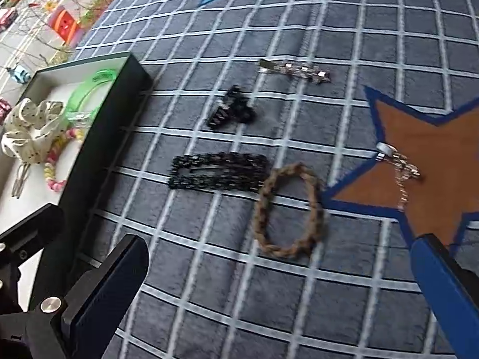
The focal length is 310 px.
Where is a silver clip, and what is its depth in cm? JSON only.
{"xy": [305, 71], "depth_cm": 25.5}
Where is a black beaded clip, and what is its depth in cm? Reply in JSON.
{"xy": [234, 108], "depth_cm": 24.7}
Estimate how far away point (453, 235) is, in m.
0.17
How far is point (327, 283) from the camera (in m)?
0.18
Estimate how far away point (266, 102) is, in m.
0.25
